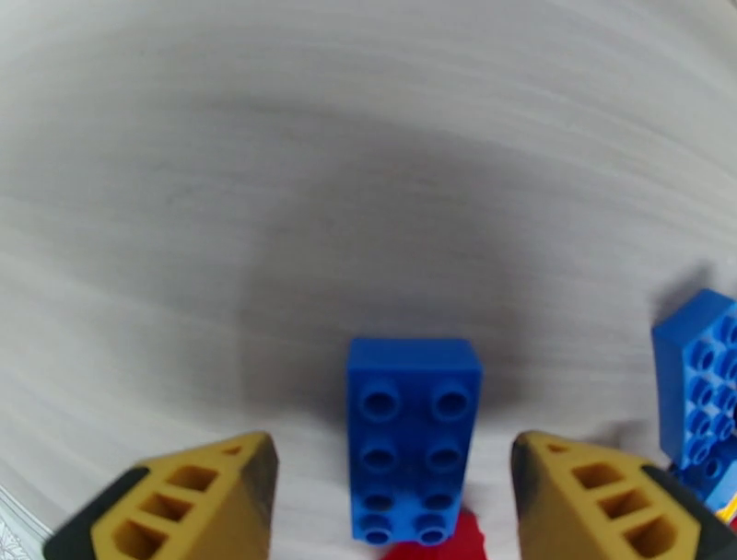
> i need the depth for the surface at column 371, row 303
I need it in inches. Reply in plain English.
The depth is 3.8 in.
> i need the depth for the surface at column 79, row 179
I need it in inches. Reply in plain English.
The depth is 3.5 in.
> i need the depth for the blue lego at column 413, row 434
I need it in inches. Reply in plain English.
The depth is 3.2 in.
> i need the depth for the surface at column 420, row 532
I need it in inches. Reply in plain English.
The depth is 3.4 in.
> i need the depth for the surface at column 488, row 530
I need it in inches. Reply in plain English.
The depth is 4.6 in.
